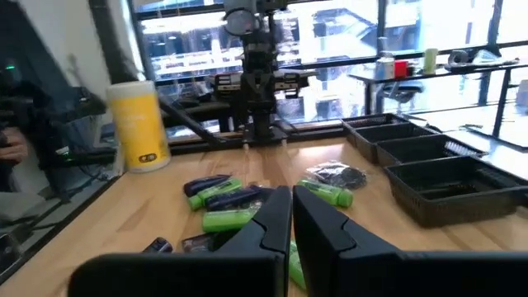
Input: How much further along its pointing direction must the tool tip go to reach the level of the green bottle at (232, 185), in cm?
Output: 34.5
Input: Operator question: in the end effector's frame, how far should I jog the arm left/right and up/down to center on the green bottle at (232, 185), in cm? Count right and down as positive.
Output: (-8.0, 18.2)
